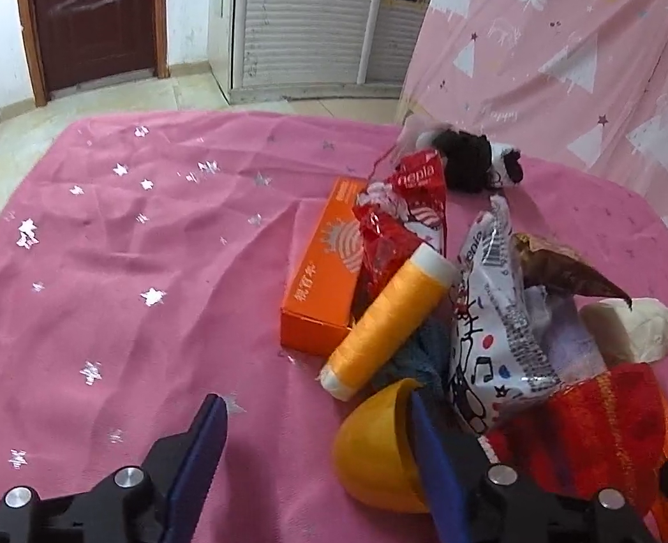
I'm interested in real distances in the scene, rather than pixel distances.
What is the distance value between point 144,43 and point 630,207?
2.595 m

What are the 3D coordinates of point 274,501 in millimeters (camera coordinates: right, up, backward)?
(-19, -75, -111)

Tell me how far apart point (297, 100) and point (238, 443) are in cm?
218.3

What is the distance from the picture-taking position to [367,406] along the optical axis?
0.110 m

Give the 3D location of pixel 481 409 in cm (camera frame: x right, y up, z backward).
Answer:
(4.5, -4.1, -10.8)

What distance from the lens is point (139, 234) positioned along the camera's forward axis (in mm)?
181

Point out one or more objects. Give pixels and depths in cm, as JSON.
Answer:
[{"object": "desk", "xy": [108, 316], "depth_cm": 14.6}, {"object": "yellow half-shell", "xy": [376, 463], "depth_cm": 10.0}]

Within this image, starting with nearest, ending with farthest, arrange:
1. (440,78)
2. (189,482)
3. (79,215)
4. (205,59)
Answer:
(189,482), (79,215), (440,78), (205,59)

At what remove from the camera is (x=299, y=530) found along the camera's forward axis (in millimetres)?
105

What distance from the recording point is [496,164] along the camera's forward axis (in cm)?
23.1

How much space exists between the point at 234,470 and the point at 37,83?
272.3 cm

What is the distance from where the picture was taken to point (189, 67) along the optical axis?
7.148ft

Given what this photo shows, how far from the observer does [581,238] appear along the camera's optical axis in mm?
252

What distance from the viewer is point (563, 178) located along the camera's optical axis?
1.014 feet

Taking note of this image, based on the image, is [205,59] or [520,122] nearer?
[520,122]

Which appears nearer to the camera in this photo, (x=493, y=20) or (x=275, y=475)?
(x=275, y=475)

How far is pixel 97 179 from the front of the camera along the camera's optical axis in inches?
8.14

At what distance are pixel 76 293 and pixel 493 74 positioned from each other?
1.489 metres
